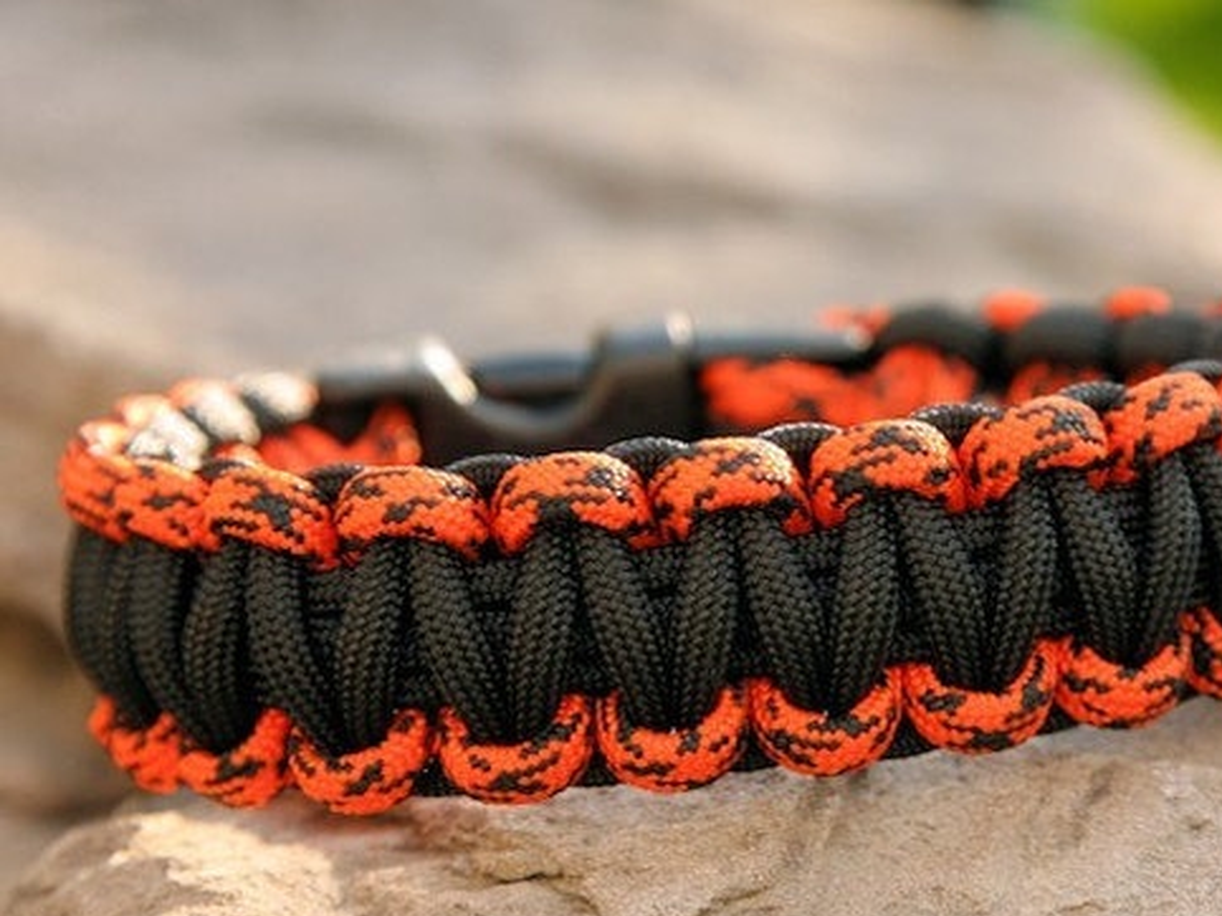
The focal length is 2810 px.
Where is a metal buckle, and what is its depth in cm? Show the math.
Pixel: (565, 385)
Edge pixels: (322, 411), (869, 350)
Apparent size = sqrt((869 - 322)**2 + (411 - 350)**2) = 550 px
Real size ~ 4.0 cm
Distance from the camera = focal length * real size / apparent size = 2810 * 4.0 / 550 = 20.4 cm
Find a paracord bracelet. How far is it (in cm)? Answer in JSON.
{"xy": [719, 552], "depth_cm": 16.7}
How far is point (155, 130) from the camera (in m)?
0.27
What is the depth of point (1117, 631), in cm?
17.1
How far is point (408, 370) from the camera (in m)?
0.20
